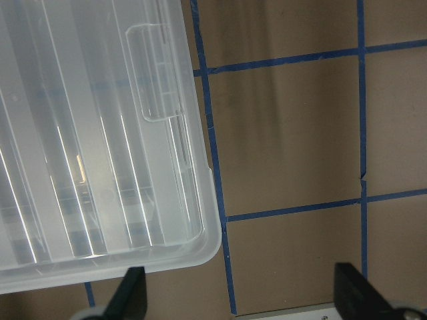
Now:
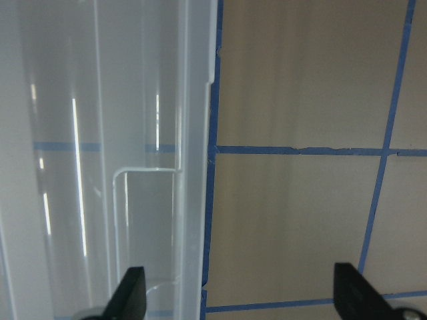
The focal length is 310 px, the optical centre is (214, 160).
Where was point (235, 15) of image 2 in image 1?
out of view
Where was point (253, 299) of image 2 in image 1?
[407, 187]
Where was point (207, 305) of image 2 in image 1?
[367, 196]
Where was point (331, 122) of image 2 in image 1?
out of view
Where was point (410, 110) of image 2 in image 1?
out of view
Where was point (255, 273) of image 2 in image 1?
[407, 161]
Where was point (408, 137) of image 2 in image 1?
out of view
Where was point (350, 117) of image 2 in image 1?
out of view
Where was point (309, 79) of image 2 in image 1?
out of view
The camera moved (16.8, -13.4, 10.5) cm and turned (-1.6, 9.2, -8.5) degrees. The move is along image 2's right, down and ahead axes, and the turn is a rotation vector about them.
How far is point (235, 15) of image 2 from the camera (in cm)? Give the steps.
In image 1: out of view, so can't triangulate
Estimated depth ≈ 34.2 cm
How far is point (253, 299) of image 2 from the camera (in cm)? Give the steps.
In image 1: (407, 187)
Lens distortion: small
Corrected for the turn = (407, 187) rotated by (1.6, -9.2, 8.5) degrees = (339, 199)
Disparity in y = 199 - 299 = -100 px
Pixels from centre = 199 - 160 = 39 px
Depth = (focal length × move down - pixels from centre × move ahead) / disparity = (310 × (-13.4) - 39 × 10.5) / (-100) = (-4154 - 409.5) / (-100) = -4563.5 / (-100) = 45.6 cm
